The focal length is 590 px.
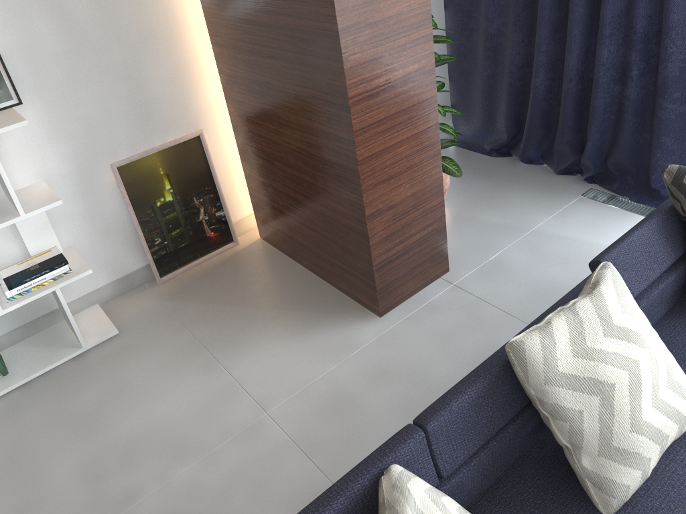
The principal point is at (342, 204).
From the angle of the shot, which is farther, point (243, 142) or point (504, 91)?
point (504, 91)

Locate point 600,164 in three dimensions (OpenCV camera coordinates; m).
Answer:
(1.47, -0.22, 3.39)

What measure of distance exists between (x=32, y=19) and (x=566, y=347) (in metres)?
2.39

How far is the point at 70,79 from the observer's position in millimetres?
2637

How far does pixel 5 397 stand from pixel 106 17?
67.9 inches

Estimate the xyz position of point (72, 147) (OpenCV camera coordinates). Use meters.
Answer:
(-1.25, -0.26, 2.73)

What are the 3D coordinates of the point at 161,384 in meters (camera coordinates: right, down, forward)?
(-0.76, 0.76, 2.50)

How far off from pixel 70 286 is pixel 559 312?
93.1 inches

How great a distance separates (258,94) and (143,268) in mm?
1166

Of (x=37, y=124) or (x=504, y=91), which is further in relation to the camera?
(x=504, y=91)

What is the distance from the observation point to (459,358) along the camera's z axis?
2382 millimetres

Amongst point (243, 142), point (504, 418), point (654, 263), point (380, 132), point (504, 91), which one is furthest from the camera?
point (504, 91)

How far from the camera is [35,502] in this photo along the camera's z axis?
2080 millimetres

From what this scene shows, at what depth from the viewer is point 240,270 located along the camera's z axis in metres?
3.16

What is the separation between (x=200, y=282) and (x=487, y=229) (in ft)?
5.07

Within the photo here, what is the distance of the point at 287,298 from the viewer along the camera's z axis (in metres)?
2.89

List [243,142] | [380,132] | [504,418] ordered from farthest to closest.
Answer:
[243,142] → [380,132] → [504,418]

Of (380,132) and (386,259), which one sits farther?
(386,259)

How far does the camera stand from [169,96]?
295 centimetres

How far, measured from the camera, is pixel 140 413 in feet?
7.79

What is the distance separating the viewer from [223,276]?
10.3 feet

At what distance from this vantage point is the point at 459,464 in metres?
1.45

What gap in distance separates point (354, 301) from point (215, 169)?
1.06 metres
